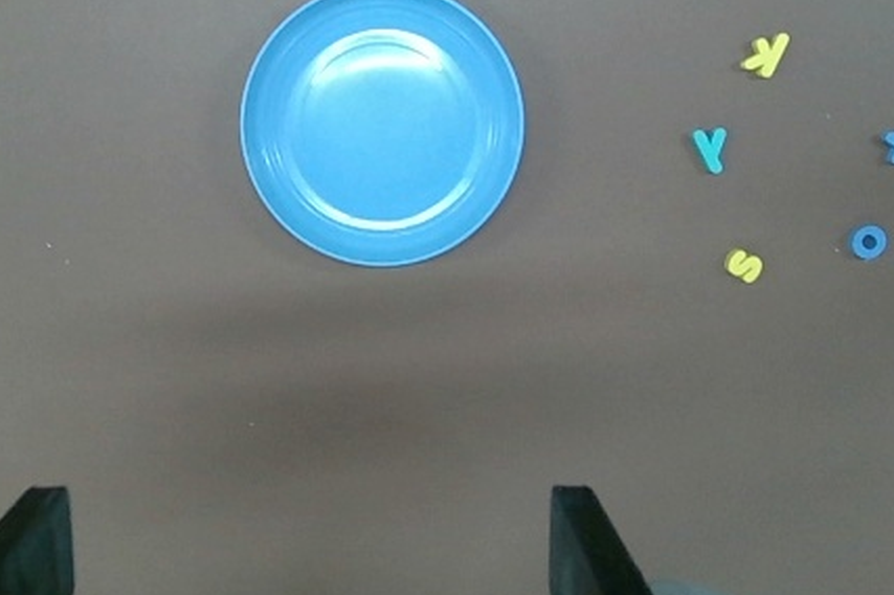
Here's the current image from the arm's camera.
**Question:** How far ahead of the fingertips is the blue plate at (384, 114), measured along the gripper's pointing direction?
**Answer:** 42.5 centimeters

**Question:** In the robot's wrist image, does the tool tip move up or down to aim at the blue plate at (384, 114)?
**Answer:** Up

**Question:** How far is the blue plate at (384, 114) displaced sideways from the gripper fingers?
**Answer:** Right 2.3 centimeters

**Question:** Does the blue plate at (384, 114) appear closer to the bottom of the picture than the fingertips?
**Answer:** No

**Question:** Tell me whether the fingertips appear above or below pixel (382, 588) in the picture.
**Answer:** Above

